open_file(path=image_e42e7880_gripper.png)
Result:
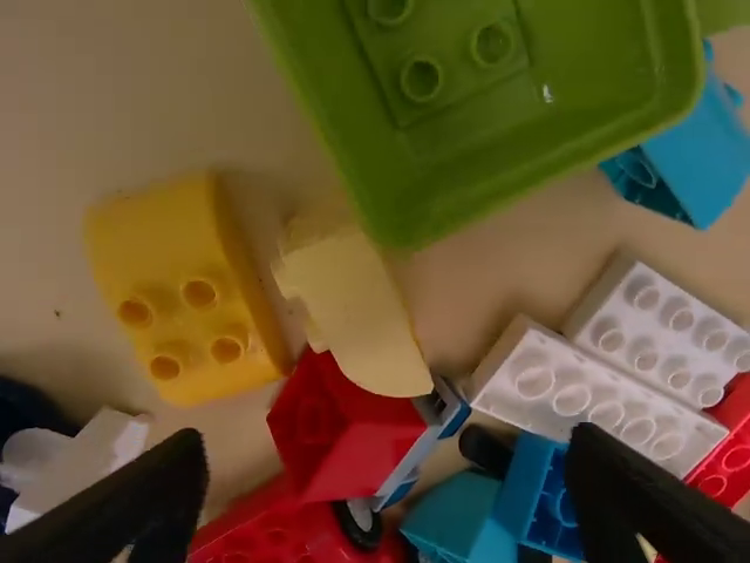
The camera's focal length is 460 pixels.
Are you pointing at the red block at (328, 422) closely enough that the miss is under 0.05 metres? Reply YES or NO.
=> YES.
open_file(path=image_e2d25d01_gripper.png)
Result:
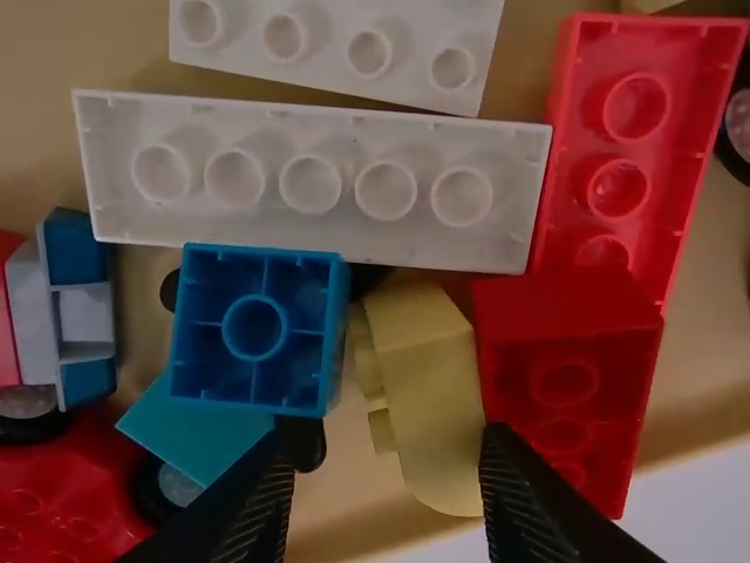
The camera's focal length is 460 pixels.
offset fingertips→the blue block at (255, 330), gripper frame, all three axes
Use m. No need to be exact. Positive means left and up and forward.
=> (+0.03, +0.02, +0.01)
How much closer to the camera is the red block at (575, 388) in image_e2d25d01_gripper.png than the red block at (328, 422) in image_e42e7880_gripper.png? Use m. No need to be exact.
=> 0.05
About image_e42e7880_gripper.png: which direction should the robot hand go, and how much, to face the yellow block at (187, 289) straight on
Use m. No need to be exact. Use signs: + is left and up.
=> (+0.05, +0.02)
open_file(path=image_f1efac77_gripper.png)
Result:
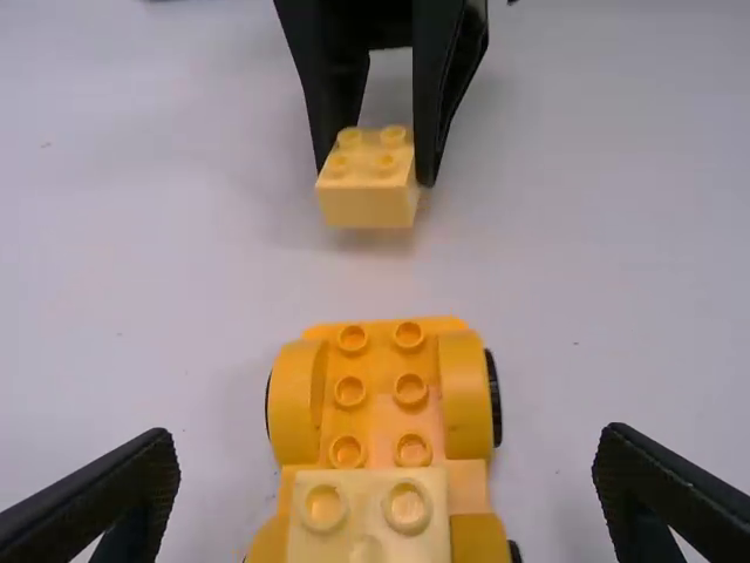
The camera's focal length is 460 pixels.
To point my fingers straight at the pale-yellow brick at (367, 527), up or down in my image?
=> down
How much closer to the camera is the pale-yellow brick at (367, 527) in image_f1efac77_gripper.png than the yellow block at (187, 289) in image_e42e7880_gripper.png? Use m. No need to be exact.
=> 0.03
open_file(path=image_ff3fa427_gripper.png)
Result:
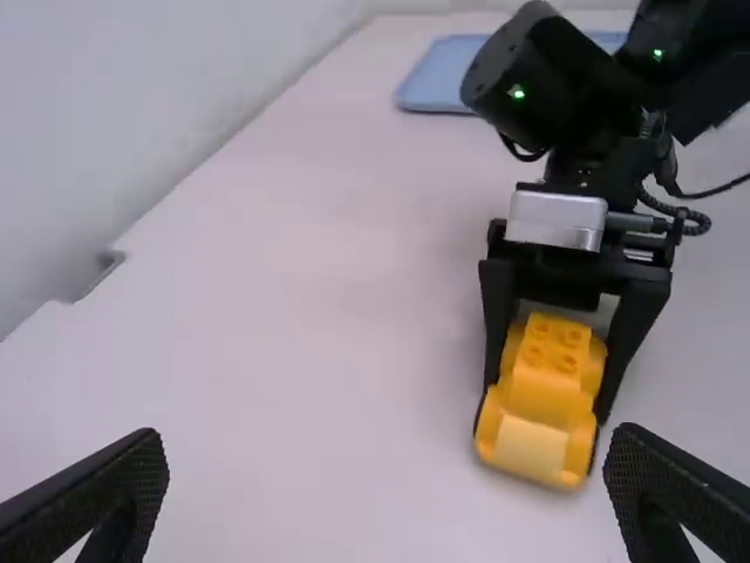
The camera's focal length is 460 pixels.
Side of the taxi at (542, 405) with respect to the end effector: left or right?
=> right
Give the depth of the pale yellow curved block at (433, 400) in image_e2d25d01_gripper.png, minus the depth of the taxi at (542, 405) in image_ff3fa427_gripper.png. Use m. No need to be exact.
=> -0.14
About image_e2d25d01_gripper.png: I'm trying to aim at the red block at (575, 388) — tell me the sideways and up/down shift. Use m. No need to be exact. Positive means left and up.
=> (-0.04, +0.02)
